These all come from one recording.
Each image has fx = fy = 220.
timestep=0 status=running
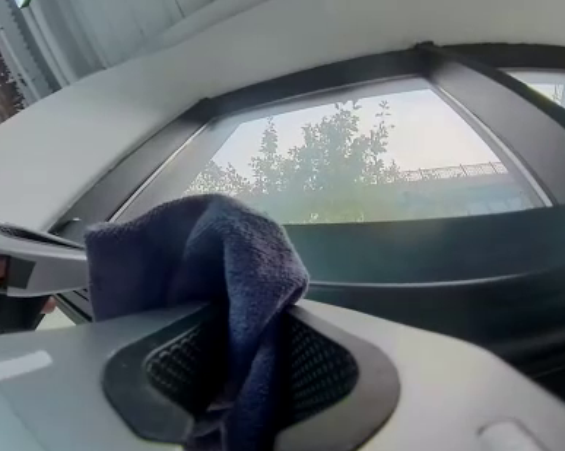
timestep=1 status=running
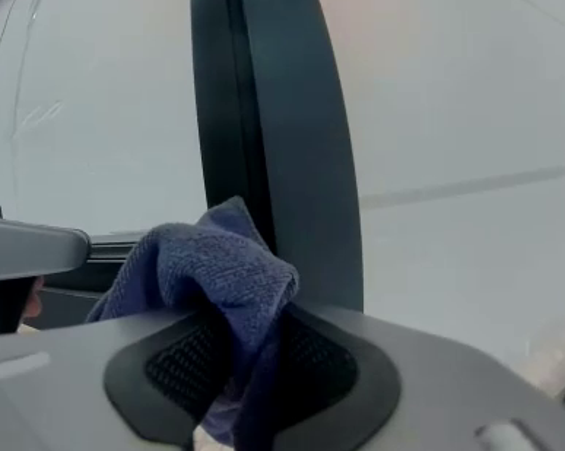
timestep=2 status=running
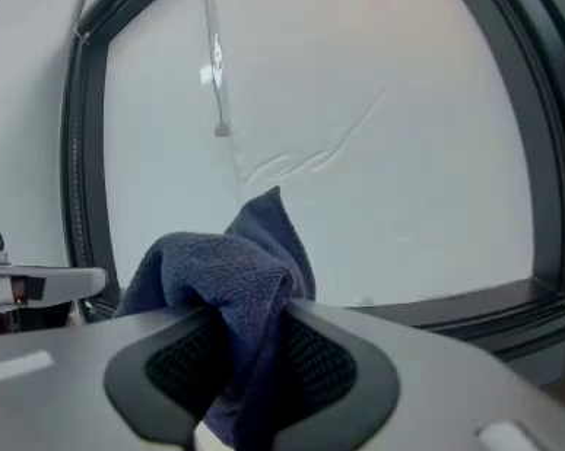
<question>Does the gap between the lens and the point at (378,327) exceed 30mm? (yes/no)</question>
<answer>yes</answer>
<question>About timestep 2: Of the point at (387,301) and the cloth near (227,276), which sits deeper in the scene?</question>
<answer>the point at (387,301)</answer>
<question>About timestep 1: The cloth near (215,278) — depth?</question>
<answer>90mm</answer>
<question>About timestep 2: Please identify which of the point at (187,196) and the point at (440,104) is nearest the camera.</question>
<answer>the point at (440,104)</answer>
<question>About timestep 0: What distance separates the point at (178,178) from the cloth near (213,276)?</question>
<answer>760mm</answer>
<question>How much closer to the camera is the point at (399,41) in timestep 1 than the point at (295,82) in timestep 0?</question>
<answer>538mm</answer>
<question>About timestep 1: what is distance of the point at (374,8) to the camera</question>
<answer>203mm</answer>
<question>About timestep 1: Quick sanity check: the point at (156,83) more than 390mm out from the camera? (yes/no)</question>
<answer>no</answer>
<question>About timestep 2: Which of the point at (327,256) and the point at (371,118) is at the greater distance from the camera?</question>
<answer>the point at (327,256)</answer>
